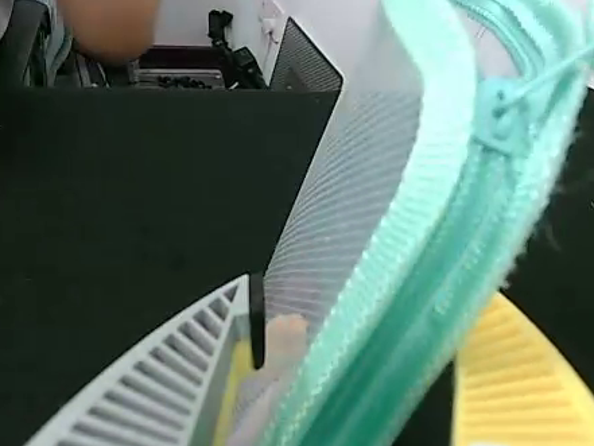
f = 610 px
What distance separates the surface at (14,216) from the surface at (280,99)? Around 22 cm.
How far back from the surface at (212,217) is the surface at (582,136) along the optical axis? Depth difference is 18 cm.
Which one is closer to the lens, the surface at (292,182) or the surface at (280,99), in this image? The surface at (292,182) is the nearer one.
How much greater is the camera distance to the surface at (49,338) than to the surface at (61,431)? by 19 cm
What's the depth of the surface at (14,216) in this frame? It's 32 cm away.
